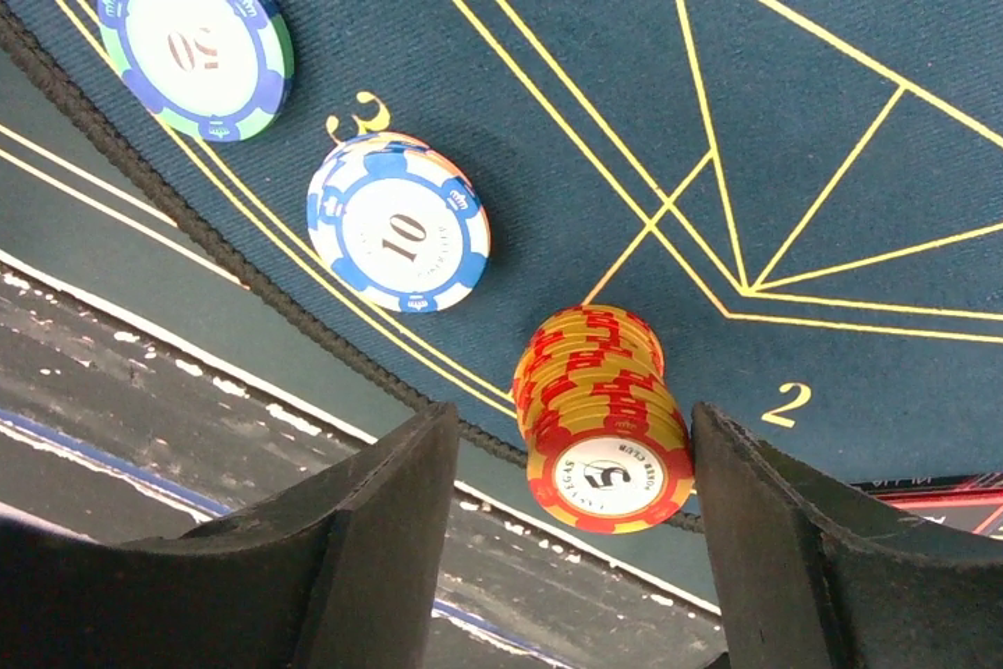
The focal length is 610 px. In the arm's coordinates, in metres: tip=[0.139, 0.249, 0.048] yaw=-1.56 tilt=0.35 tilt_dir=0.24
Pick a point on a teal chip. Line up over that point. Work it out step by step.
Teal chip: pixel (198, 57)
Spot straight below the gripper: (570, 449)
Error right in the picture ≈ -0.083 m
Error up in the picture ≈ 0.087 m
Picture right, in the arm's axes = (cos(yaw), sin(yaw)) = (cos(-1.56), sin(-1.56)) = (0.011, -1.000)
Picture up, in the arm's axes = (-sin(yaw), cos(yaw)) = (1.000, 0.011)
Move = error right × picture right + error up × picture up = -0.083 × (0.011, -1.000) + 0.087 × (1.000, 0.011) = (0.086, 0.084) m
New position = tip + move = (0.139, 0.249) + (0.086, 0.084) = (0.225, 0.333) m
Distance to move = √(0.086² + 0.084²) = 0.120 m
Lined up already (within 0.02 m)? 0.120 ≥ 0.02, so no
